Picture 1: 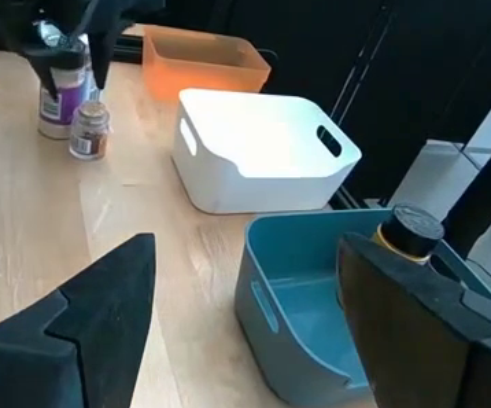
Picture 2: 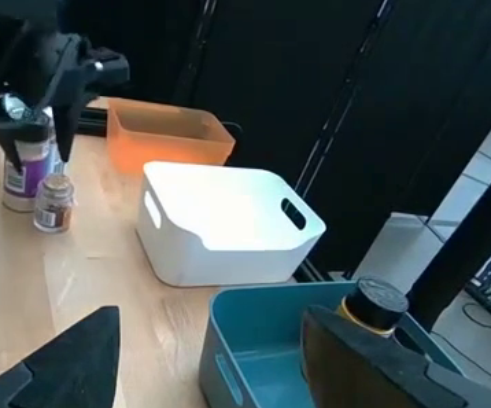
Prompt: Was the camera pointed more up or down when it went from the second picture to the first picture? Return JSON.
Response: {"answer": "down"}

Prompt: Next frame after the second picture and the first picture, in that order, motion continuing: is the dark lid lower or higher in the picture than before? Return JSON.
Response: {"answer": "higher"}

